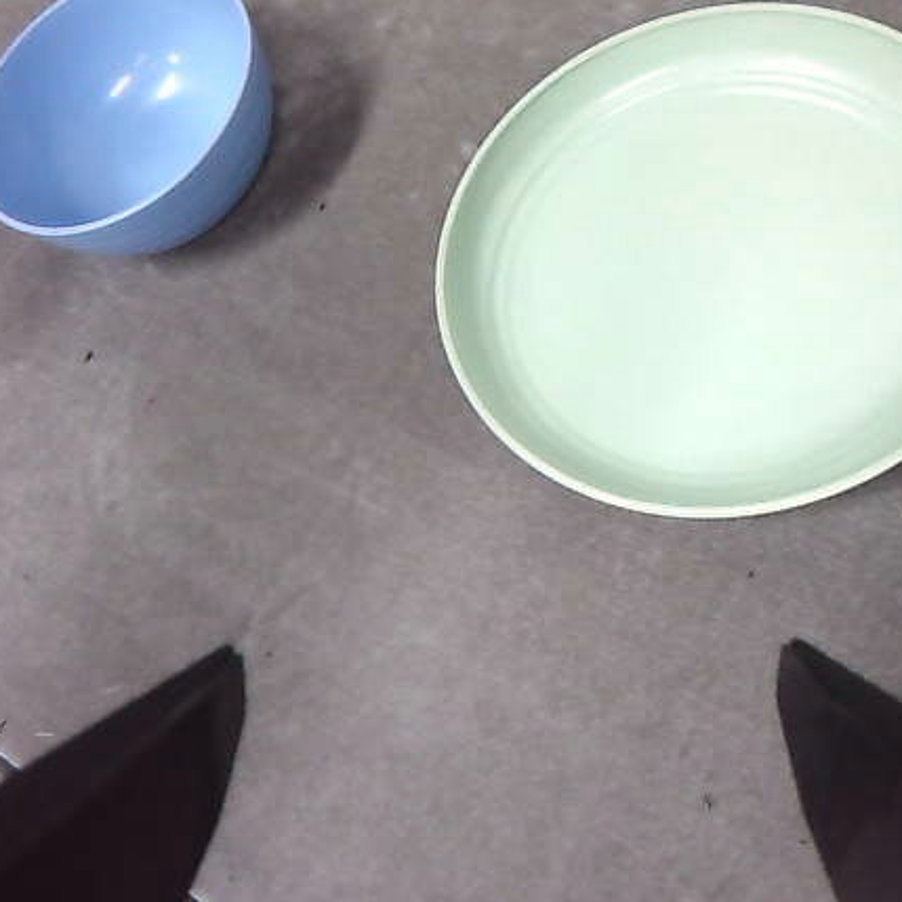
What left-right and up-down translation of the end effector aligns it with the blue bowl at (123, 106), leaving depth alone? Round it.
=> 18 cm to the left, then 6 cm up
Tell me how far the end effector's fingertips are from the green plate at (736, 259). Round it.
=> 26 cm
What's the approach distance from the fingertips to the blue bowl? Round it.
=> 37 cm
